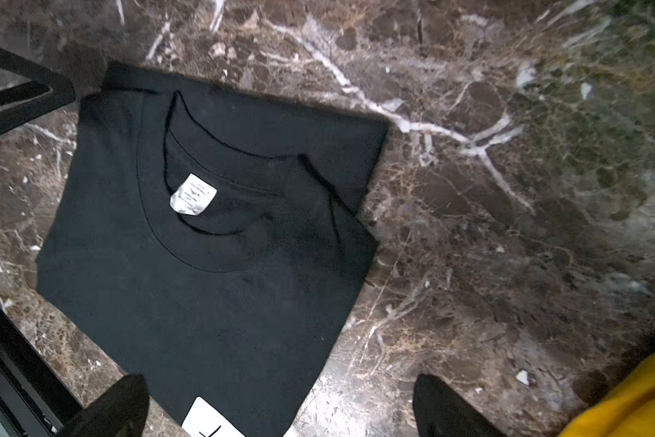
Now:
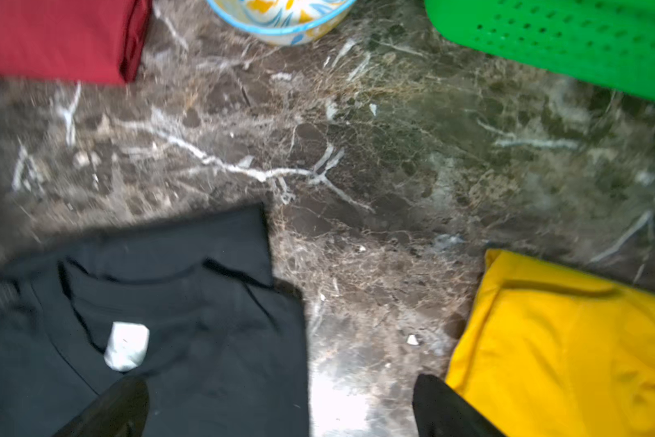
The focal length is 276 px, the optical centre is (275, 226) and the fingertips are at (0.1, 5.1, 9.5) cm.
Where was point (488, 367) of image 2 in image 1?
out of view
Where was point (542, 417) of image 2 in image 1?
out of view
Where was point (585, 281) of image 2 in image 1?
out of view
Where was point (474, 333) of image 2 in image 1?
[623, 407]
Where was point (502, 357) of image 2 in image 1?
out of view
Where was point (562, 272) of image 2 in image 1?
out of view
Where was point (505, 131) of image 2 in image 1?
out of view
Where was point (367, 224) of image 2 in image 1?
[518, 224]
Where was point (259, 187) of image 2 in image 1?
[398, 137]
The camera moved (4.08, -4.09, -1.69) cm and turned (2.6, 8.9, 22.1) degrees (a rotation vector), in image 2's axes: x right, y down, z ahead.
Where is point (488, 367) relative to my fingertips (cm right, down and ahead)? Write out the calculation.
In image 1: out of view, so can't triangulate
Estimated depth ~ 17.0 cm
Right of the camera ~ 13.1 cm
Down from the camera ~ 8.1 cm
Offset = (right, down, depth) - fingertips = (13.1, 8.1, 17.0) - (0.1, 5.1, 9.5) = (13.0, 3.0, 7.5) cm
Between the fingers? no
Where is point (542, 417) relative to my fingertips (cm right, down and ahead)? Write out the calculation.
In image 1: out of view, so can't triangulate
Estimated depth ~ 16.4 cm
Right of the camera ~ 15.9 cm
Down from the camera ~ 10.6 cm
Offset = (right, down, depth) - fingertips = (15.9, 10.6, 16.4) - (0.1, 5.1, 9.5) = (15.8, 5.5, 6.9) cm
Between the fingers? no
